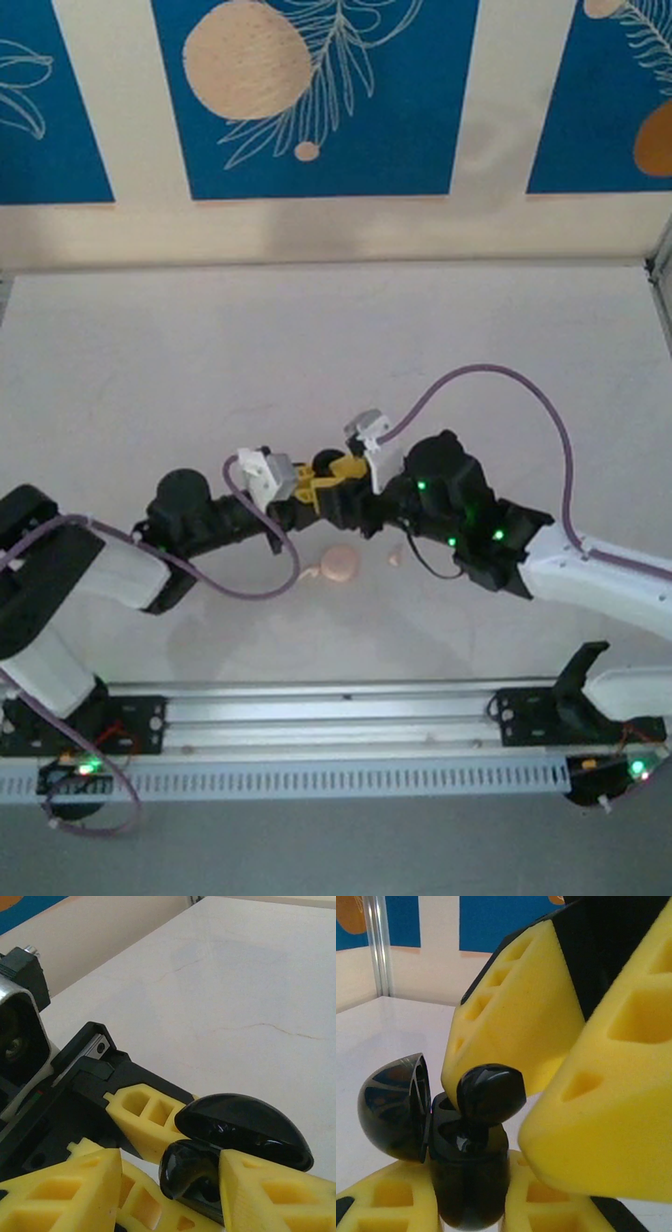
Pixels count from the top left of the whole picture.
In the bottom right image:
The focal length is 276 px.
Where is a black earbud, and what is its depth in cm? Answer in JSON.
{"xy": [490, 1094], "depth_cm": 6.2}
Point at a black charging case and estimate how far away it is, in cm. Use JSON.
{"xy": [467, 1176], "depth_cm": 6.0}
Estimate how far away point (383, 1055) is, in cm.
46.2
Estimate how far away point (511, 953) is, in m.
0.095
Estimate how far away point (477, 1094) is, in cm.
6.1
